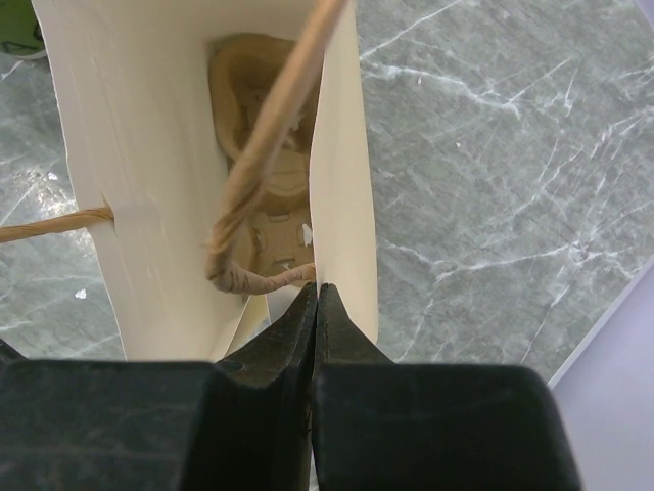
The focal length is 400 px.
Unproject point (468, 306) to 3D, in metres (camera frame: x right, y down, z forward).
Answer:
(0.144, 0.068, 0.433)

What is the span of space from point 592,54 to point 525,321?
0.309m

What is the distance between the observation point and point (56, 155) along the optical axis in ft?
1.157

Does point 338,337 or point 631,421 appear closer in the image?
point 338,337

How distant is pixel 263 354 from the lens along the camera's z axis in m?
0.084

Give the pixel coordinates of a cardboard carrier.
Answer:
(261, 92)

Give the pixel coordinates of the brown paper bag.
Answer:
(337, 153)

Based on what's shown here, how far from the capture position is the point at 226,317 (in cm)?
22.0

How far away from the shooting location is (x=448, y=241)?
0.425 m

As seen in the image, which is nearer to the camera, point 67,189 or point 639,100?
point 67,189

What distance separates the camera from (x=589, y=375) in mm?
468

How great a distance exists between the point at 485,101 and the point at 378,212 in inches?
6.59

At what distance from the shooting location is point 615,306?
470 mm

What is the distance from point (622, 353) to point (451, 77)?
1.228 feet

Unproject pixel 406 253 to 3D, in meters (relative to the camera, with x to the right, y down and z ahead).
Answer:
(0.074, 0.010, 0.417)

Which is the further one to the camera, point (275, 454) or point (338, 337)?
point (338, 337)

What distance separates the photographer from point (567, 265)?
453 mm

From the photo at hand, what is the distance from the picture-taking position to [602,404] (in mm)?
443

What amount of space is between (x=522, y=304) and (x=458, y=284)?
8.2cm
